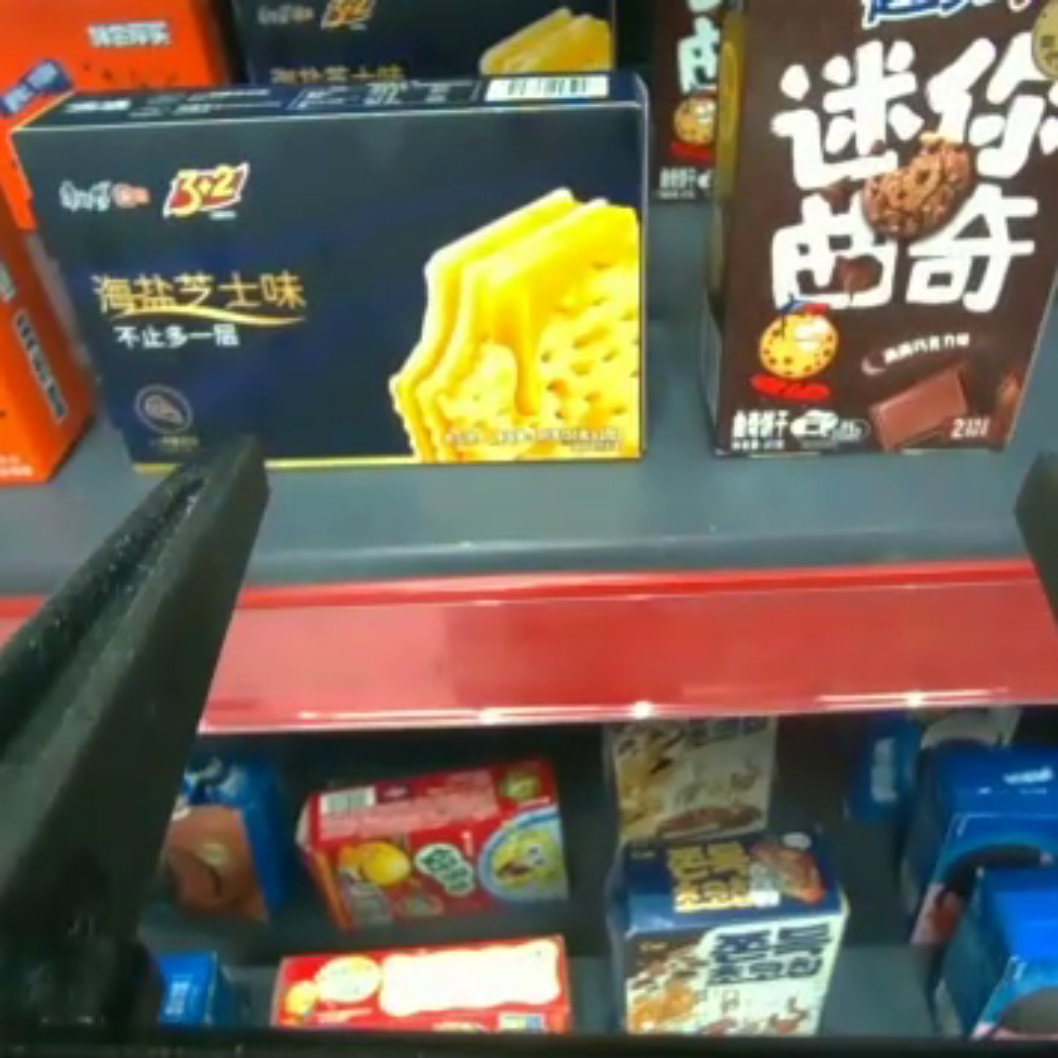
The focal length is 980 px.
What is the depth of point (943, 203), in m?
0.250
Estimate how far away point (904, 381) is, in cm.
28.4
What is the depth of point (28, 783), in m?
0.075
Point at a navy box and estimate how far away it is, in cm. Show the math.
Location: (349, 251)
Opposite edges: (63, 278), (640, 266)
Span in pixels = √((640 − 63)² + (278 − 266)²) = 577 px
Actual span ≈ 15.9 cm
Depth = focal length × actual span ÷ span in pixels = 980 × 15.9 ÷ 577 = 27.0 cm
